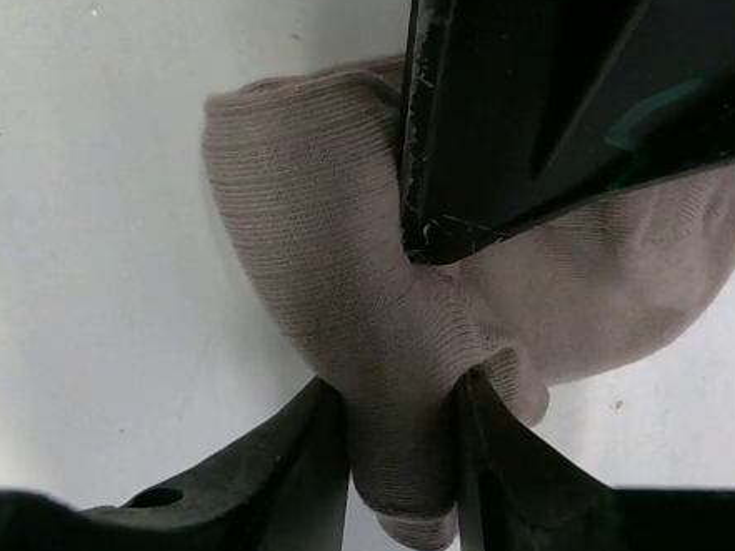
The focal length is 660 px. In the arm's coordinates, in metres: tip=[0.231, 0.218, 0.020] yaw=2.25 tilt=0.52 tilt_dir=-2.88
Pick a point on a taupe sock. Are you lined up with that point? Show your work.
Taupe sock: pixel (595, 288)
Spot straight below the gripper: (401, 374)
Offset right in the image ≈ 0.045 m
Offset up in the image ≈ 0.016 m
Image right, in the arm's axes = (cos(yaw), sin(yaw)) = (cos(2.25), sin(2.25)) = (-0.628, 0.778)
Image up, in the arm's axes = (-sin(yaw), cos(yaw)) = (-0.778, -0.628)
Move = offset right · image right + offset up · image up = 0.045 · (-0.628, 0.778) + 0.016 · (-0.778, -0.628) = (-0.041, 0.025) m
New position = tip + move = (0.231, 0.218) + (-0.041, 0.025) = (0.190, 0.243) m
Distance to move = √((-0.041)² + 0.025²) = 0.048 m
Lined up (within 0.02 m)? 0.048 ≥ 0.02, so no
